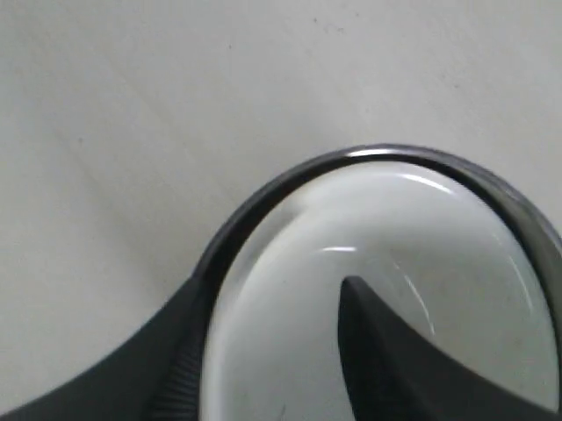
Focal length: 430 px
- Along the camera's depth axis, how much farther is pixel (464, 24) than pixel (123, 273)?
A: 4.7 cm
B: 2.3 cm
C: 1.1 cm
D: 0.6 cm
- A
- Work out how far pixel (362, 295) is from pixel (190, 360).
A: 4.1 cm
B: 2.5 cm
C: 6.9 cm
D: 11.4 cm
- A
- Depth reading at pixel (362, 295)?
A: 10.3 cm
B: 16.3 cm
- A
- Can you measure pixel (464, 24) to pixel (120, 282)?
A: 22.7 cm
B: 6.8 cm
C: 12.5 cm
D: 3.8 cm
- A
- Distance, pixel (419, 384) to pixel (199, 257)?
A: 14.7 cm
B: 3.8 cm
C: 29.0 cm
D: 7.4 cm
- A
- Would pixel (419, 384) be more than 2.9 cm from the camera in this shot?
A: Yes
B: No
- A
